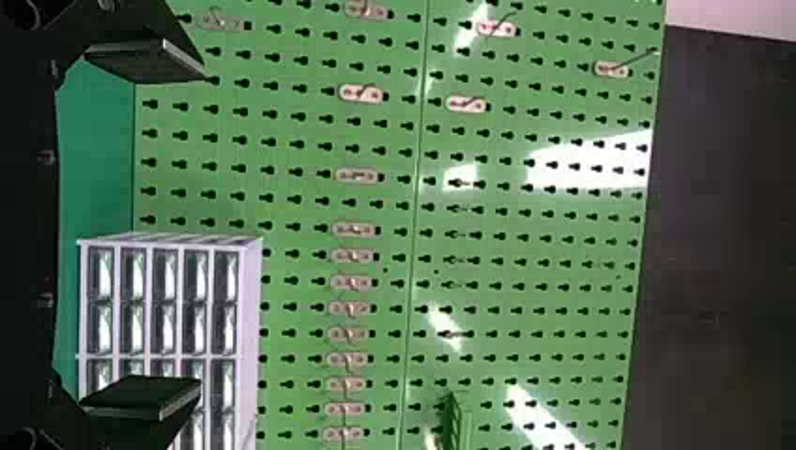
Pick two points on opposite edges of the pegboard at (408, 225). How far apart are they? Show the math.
Physical span ≈ 97.8 cm
Edge pixels: (137, 225), (642, 225)
Span in the image = 642 - 137 = 505 px
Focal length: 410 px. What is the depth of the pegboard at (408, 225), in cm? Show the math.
Distance = focal length × physical span / span in the image = 410 × 97.8 / 505 = 79.4 cm
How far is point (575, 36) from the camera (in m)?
0.797
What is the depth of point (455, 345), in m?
0.805
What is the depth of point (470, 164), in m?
0.781
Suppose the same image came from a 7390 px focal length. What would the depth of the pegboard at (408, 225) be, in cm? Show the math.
Distance = focal length × physical span / span in the image = 7390 × 97.8 / 505 = 1431.2 cm
